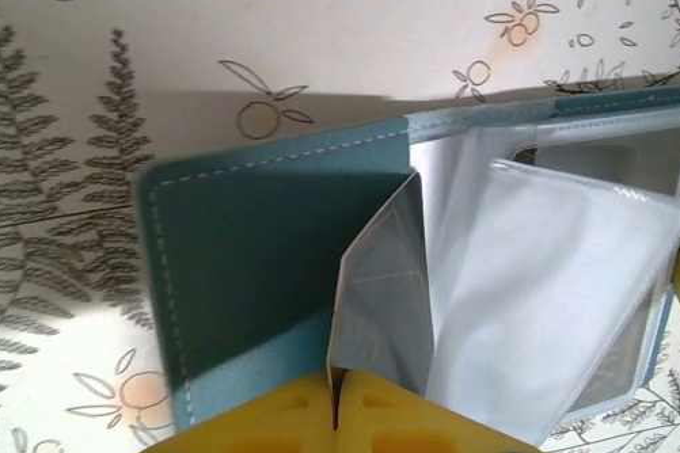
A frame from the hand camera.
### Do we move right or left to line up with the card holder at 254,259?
left

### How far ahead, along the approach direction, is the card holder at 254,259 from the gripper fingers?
approximately 0.9 inches

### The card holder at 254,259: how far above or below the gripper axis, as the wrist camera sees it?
up: 0.6 inches

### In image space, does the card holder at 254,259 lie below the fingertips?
no

